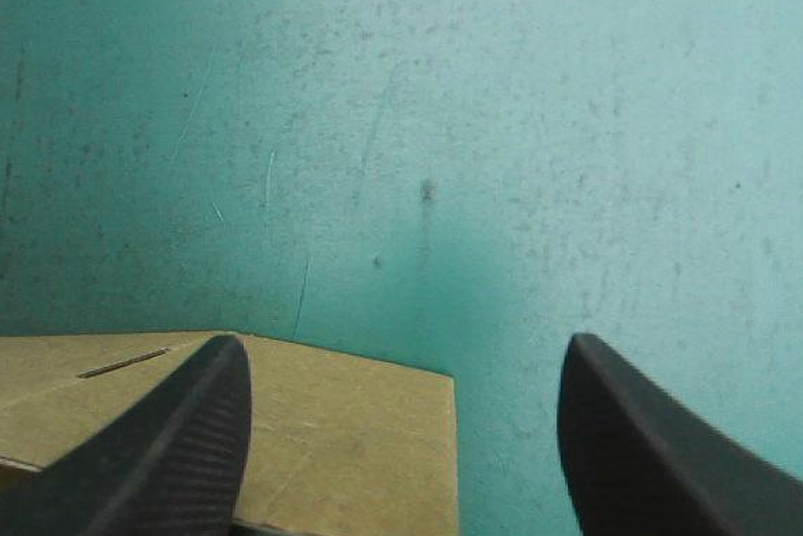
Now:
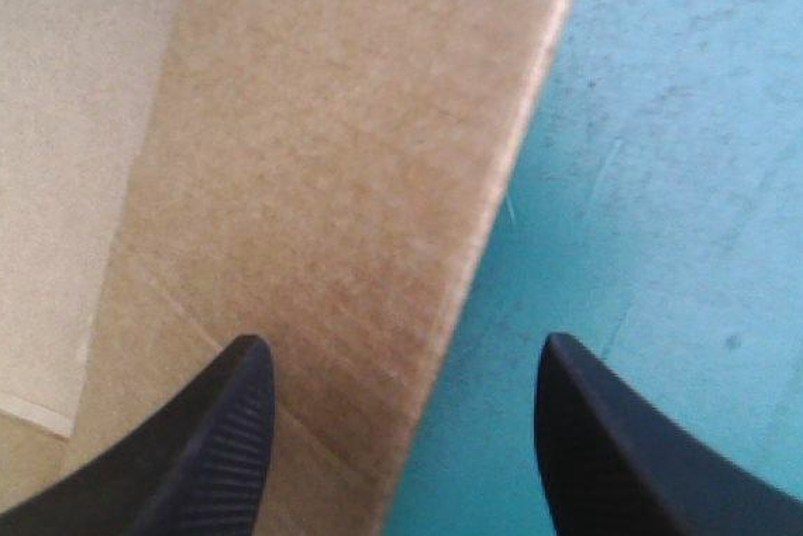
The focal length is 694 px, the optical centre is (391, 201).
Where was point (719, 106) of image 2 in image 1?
[326, 118]
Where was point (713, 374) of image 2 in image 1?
[373, 286]
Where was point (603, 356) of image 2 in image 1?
[303, 294]
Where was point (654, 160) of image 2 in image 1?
[298, 159]
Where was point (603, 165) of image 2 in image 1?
[269, 170]
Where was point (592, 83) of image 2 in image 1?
[249, 122]
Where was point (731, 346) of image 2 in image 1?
[378, 265]
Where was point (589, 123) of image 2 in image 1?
[254, 146]
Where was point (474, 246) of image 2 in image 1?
moved
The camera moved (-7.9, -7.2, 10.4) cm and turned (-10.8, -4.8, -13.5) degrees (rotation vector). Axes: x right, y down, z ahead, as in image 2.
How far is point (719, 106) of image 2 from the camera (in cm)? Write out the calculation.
Match in image 1: (326, 118)
Lens distortion: small
Corrected for the turn = (326, 118) rotated by (10.8, 4.8, 13.5) degrees = (420, -24)
Disparity in x = 420 - 719 = -299 px
Pixels from centre = 420 - 391 = 29 px
Depth = (focal length × move right - pixels from centre × move ahead) / disparity = (694 × (-7.9) - 29 × 10.4) / (-299) = (-5482.6 - 301.6) / (-299) = -5784.2 / (-299) = 19.3 cm
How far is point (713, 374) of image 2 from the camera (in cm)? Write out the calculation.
Match in image 1: (373, 286)
Lens distortion: small
Corrected for the turn = (373, 286) rotated by (10.8, 4.8, 13.5) degrees = (427, 156)
Disparity in x = 427 - 713 = -286 px
Pixels from centre = 427 - 391 = 36 px
Depth = (focal length × move right - pixels from centre × move ahead) / disparity = (694 × (-7.9) - 36 × 10.4) / (-286) = (-5482.6 - 374.4) / (-286) = -5857 / (-286) = 20.5 cm
